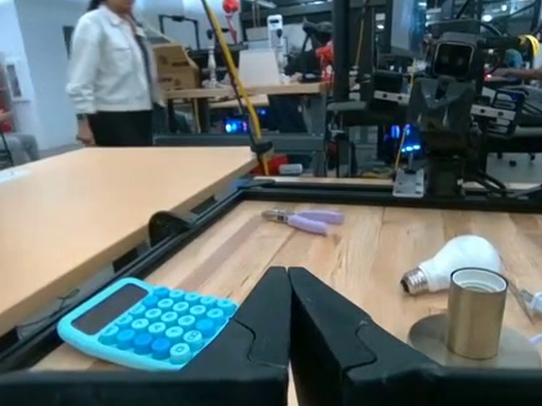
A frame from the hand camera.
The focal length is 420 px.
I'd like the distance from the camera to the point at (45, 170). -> 1208 millimeters
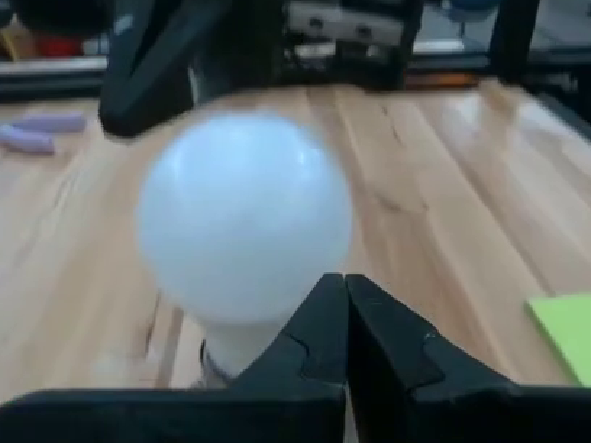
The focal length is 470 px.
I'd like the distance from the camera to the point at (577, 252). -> 315 millimeters
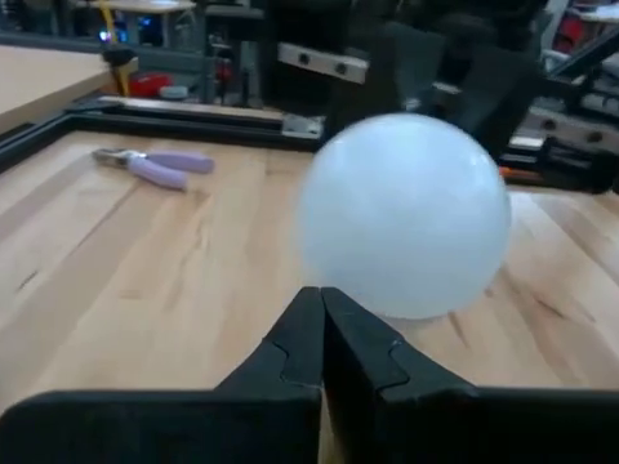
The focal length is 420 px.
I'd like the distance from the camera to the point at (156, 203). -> 393 millimeters
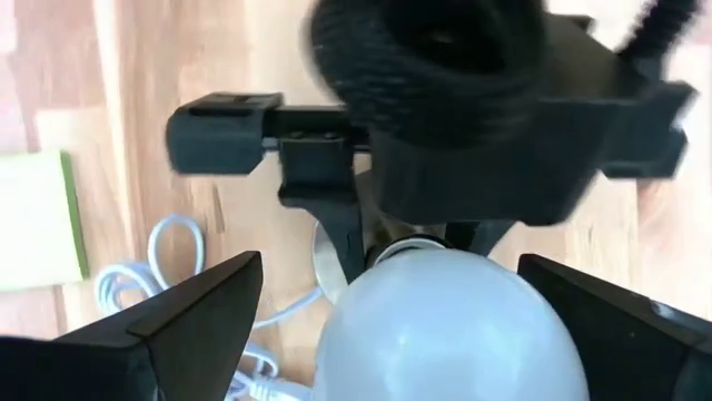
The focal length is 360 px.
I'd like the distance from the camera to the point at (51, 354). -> 41 millimeters
